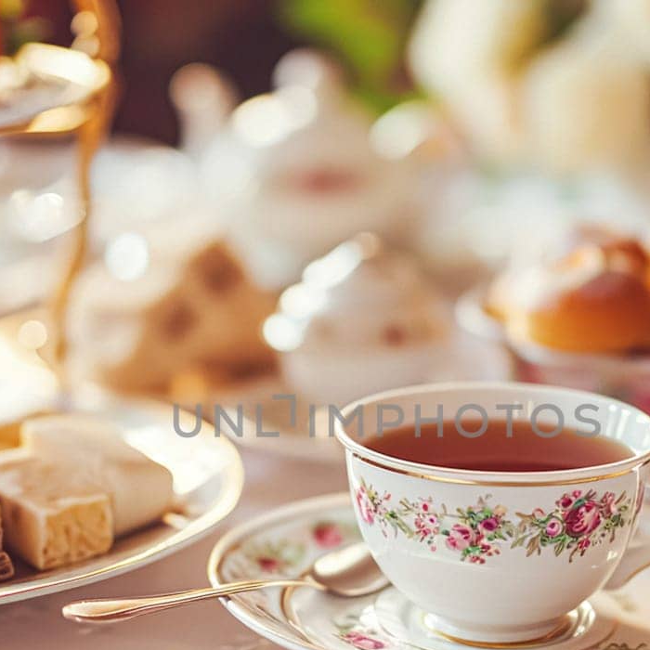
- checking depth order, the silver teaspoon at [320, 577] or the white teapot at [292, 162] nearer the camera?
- The silver teaspoon, it seems.
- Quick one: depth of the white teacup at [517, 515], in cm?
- Depth: 55.8 cm.
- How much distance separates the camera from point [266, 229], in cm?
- 93.5 cm or so.
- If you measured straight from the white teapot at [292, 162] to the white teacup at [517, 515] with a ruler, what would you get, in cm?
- About 39.2 cm apart.
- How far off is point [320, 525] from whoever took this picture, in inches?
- Estimated at 25.3 in.
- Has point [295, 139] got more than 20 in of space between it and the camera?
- yes
